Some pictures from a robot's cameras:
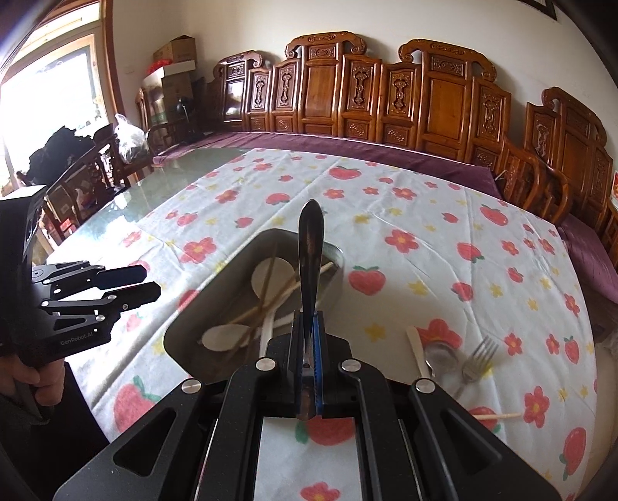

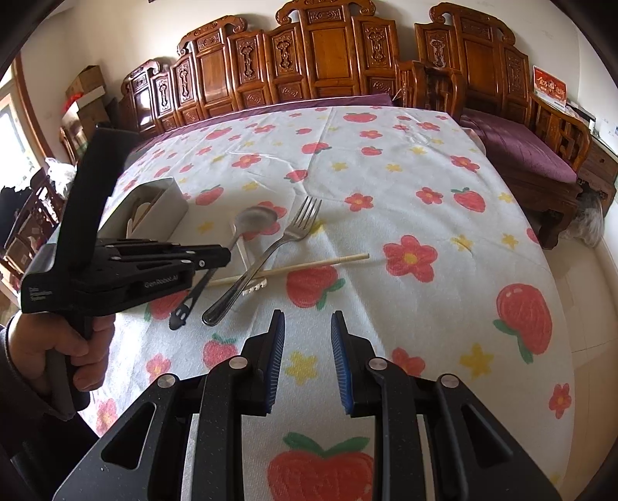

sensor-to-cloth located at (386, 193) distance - 281 millimetres
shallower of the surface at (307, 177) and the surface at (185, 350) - the surface at (185, 350)
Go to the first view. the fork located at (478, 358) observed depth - 209 millimetres
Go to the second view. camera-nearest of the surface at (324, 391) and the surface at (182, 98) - the surface at (324, 391)
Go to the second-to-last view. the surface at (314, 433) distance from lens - 179 millimetres
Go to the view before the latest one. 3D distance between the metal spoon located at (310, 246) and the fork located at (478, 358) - 253 millimetres
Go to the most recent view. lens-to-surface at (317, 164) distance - 348 millimetres
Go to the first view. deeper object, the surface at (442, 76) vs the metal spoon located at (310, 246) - the surface at (442, 76)
